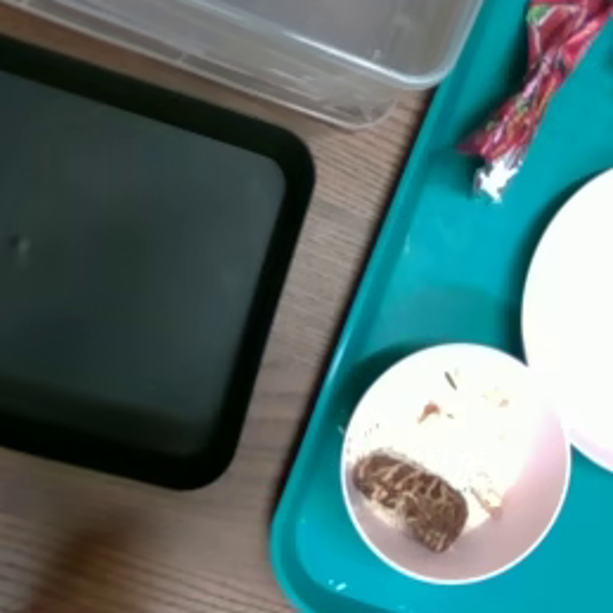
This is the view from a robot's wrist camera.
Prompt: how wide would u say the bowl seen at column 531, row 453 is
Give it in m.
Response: 0.118 m.

